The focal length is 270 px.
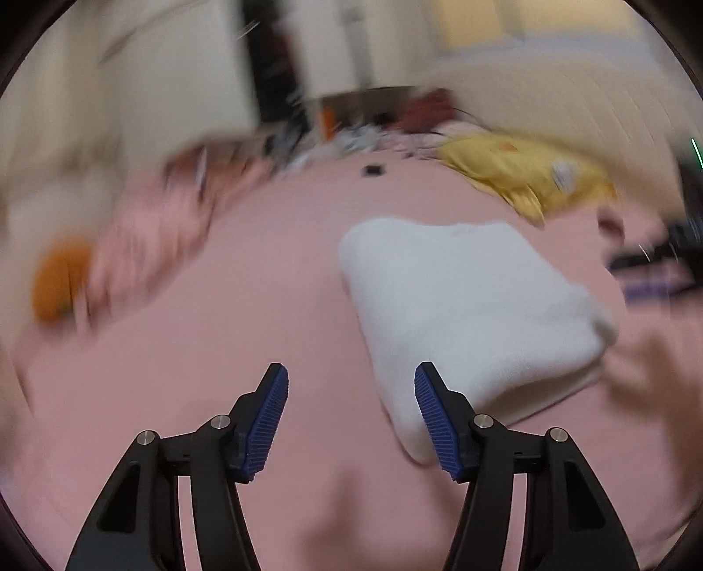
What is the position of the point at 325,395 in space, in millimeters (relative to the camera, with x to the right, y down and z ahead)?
(-23, 91, 240)

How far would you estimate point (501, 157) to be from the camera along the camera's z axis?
55.7cm

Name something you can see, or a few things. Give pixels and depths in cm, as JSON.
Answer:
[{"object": "pink bed sheet", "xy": [246, 334], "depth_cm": 32.2}, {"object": "yellow garment", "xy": [527, 176], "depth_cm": 46.1}, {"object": "folded white fleece garment", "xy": [466, 308], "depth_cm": 21.5}, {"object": "pink patterned garment", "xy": [150, 246], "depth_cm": 50.7}]

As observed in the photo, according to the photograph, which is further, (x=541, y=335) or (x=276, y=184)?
(x=276, y=184)

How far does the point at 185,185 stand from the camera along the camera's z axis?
2.854 ft

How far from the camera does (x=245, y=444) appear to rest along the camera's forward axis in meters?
0.067

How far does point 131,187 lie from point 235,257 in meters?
0.886

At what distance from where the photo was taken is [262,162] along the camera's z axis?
44.56 inches

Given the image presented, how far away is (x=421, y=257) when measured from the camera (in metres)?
0.287

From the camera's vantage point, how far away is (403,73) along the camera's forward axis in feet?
3.895

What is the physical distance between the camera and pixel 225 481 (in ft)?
0.165

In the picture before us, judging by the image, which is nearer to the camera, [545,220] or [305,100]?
[545,220]

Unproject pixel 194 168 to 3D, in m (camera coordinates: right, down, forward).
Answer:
(-0.654, -0.546, 0.902)

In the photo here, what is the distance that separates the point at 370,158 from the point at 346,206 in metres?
0.630

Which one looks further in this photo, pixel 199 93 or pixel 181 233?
pixel 199 93

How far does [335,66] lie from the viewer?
1.113 m

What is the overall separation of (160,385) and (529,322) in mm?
407

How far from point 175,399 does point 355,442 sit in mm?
212
